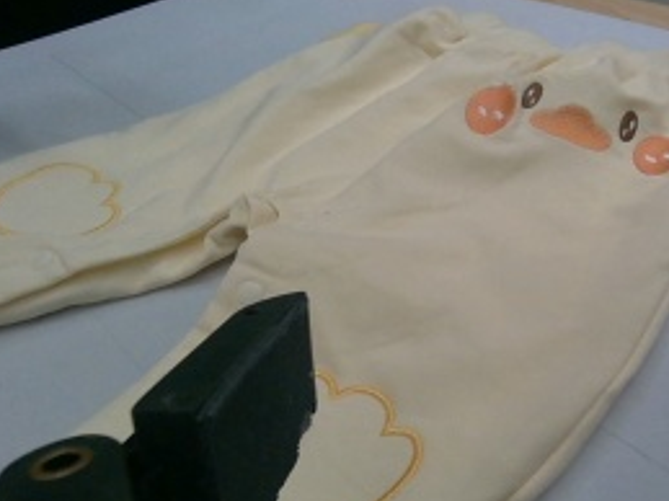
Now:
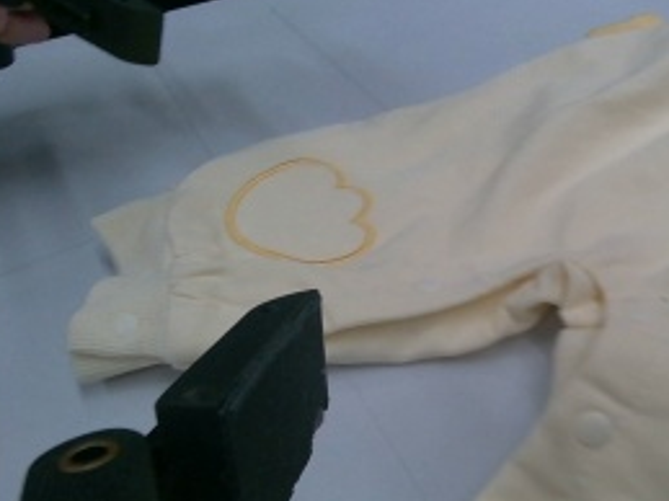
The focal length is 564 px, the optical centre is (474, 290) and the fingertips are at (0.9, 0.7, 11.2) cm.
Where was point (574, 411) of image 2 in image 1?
[236, 284]
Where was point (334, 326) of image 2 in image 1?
[69, 272]
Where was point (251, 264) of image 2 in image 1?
[2, 241]
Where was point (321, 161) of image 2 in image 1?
[76, 164]
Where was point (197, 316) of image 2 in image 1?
out of view
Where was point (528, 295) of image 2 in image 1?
[224, 224]
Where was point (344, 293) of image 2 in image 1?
[81, 247]
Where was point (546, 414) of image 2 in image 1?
[218, 291]
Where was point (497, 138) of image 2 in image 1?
[232, 128]
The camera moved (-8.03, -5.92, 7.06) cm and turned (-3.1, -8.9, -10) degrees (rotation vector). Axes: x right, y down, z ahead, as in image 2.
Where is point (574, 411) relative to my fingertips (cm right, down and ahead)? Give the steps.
Same point in image 1: (236, 284)
Lens distortion: small
Without the rotation = (236, 284) rotated by (3.1, 8.9, 10) degrees = (339, 223)
Shift in x = 339 - 574 = -235 px
Pixels from centre = 339 - 474 = -135 px
Depth = (focal length · move right - pixels from centre · move ahead) / shift = (564 · (-8.03) - (-135) · 7.06) / (-235) = (-4528.92 - (-953.1)) / (-235) = -3575.82 / (-235) = 15.2 cm
Right of the camera = (x - centre x) · depth / focal length = (574 - 474) · 15.2 / 564 = 2.7 cm
Down from the camera = (y - centre y) · depth / focal length = (411 - 290) · 15.2 / 564 = 3.3 cm
From the fingertips = (right, down, depth) - fingertips = (2.7, 3.3, 15.2) - (0.9, 0.7, 11.2) = (1.8, 2.6, 4.0) cm
Between the fingers? no
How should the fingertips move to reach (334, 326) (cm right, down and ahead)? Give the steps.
Same point in image 1: (69, 272)
Lens distortion: small
Without the rotation = (69, 272) rotated by (3.1, 8.9, 10) degrees = (198, 187)
Shift in y = 187 - 326 = -139 px
Pixels from centre = 187 - 290 = -103 px
Depth = (focal length · move down - pixels from centre · move ahead) / shift = (564 · (-5.92) - (-103) · 7.06) / (-139) = (-3338.88 - (-727.18)) / (-139) = -2611.7 / (-139) = 18.8 cm
Right of the camera = (x - centre x) · depth / focal length = (334 - 474) · 18.8 / 564 = -4.7 cm
Down from the camera = (y - centre y) · depth / focal length = (326 - 290) · 18.8 / 564 = 1.2 cm
From the fingertips = (right, down, depth) - fingertips = (-4.7, 1.2, 18.8) - (0.9, 0.7, 11.2) = (-5.6, 0.5, 7.6) cm
Between the fingers? no
